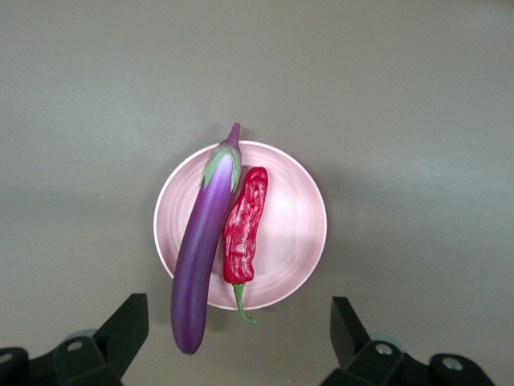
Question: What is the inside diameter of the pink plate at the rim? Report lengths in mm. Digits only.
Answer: 189

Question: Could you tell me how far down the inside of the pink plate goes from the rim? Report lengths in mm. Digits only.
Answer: 24

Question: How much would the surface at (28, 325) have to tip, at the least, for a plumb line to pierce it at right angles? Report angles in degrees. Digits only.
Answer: 0

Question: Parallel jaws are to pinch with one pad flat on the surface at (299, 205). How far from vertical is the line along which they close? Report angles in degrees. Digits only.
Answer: 24

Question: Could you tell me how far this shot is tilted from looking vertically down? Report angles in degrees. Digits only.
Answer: 7

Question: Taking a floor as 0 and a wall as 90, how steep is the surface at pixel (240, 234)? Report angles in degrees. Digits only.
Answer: 3

